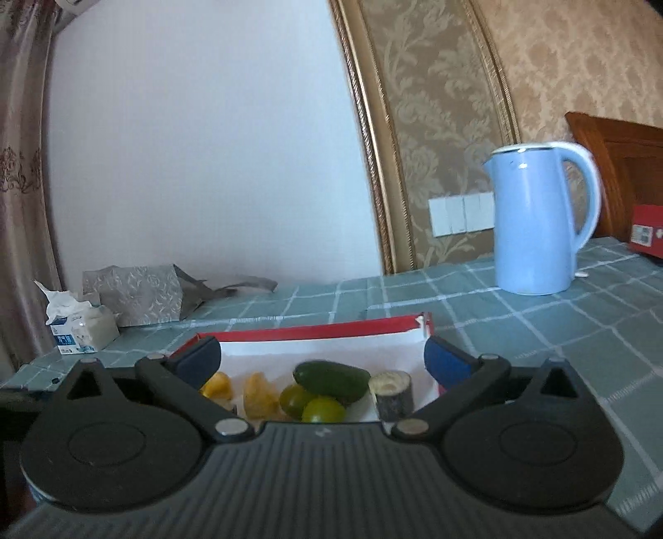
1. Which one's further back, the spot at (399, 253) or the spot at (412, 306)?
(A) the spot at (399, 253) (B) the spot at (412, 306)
(A)
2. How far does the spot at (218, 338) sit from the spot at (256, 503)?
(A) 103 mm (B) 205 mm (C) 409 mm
(C)
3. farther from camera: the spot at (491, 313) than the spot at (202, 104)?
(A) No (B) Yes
(A)
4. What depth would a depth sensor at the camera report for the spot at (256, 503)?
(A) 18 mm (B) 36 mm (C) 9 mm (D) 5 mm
(B)
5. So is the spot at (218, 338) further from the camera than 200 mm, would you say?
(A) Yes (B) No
(A)
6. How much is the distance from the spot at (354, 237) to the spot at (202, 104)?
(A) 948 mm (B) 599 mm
(B)
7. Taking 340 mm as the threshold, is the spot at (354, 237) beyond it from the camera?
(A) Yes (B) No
(A)
